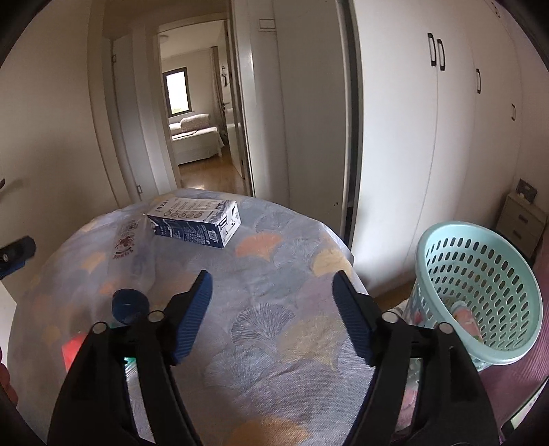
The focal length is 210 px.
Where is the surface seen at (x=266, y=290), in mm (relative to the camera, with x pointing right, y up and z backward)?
(-8, -66, -195)

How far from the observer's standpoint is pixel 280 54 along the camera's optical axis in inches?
29.06

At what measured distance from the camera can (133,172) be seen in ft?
6.081

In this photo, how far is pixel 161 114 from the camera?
5.774 feet

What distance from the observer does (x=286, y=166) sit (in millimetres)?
1077

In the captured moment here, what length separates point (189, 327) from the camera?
3.00 inches

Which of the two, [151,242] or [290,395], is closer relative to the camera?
[290,395]

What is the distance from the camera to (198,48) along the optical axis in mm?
3157

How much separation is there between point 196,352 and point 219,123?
15.488 feet

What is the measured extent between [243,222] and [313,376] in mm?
216

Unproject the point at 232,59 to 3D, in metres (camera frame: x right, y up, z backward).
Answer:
(-0.202, 0.779, -0.774)

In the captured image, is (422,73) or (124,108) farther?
(124,108)

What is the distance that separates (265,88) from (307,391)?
1041mm

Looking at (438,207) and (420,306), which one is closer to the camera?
(420,306)

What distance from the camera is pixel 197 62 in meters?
3.470

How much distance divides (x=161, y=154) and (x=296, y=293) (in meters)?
2.227

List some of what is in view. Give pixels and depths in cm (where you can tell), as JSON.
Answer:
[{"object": "hallway floor", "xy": [206, 175], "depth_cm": 283.1}, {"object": "milk box", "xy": [196, 223], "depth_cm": 24.1}, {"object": "basket", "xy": [480, 285]}]

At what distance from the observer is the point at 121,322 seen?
0.142 metres
